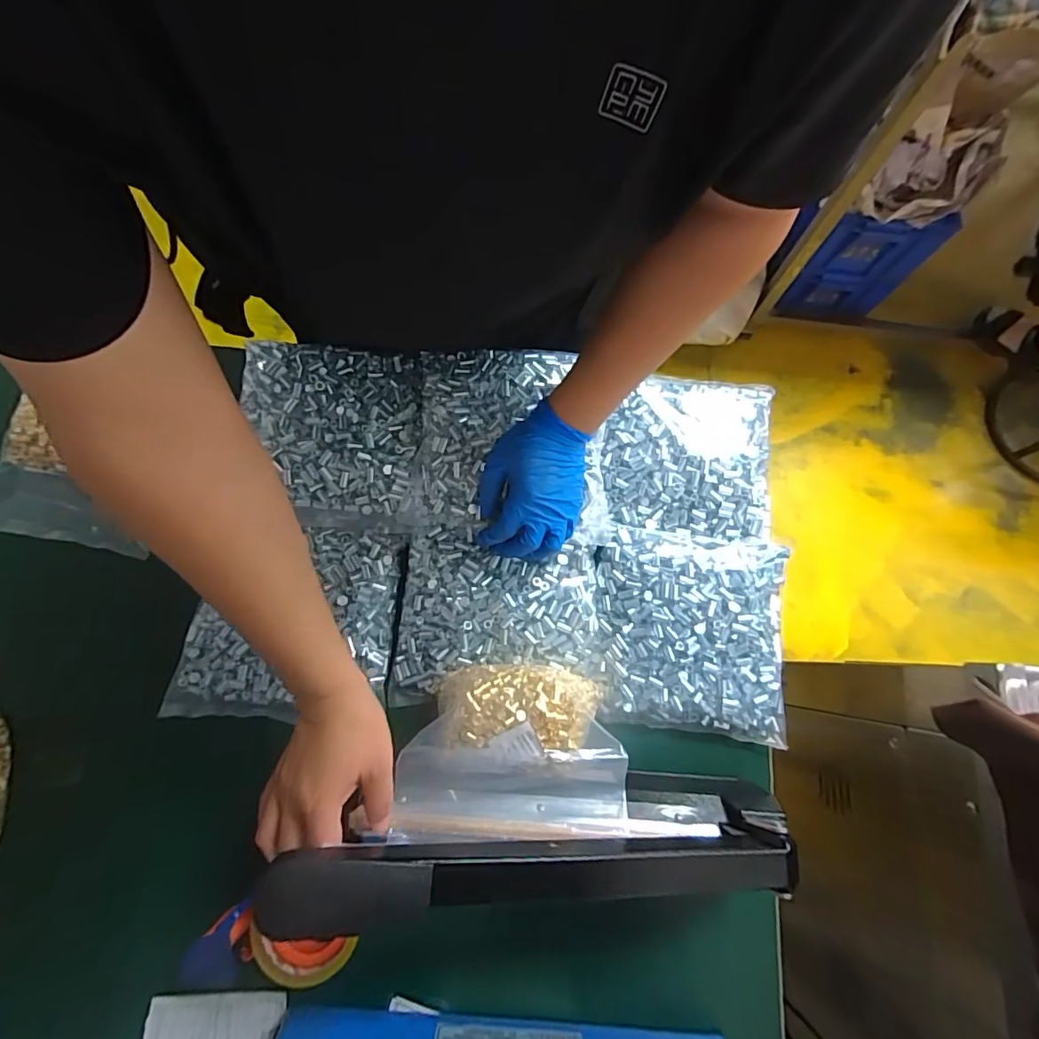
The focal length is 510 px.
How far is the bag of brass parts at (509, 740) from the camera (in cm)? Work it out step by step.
Edge pixels: (398, 755), (627, 755)
Real span ≈ 21.6 cm
Apparent span = 627 − 398 = 229 px
Distance from the camera = focal length × real span ÷ apparent span = 510 × 21.6 ÷ 229 = 48.1 cm
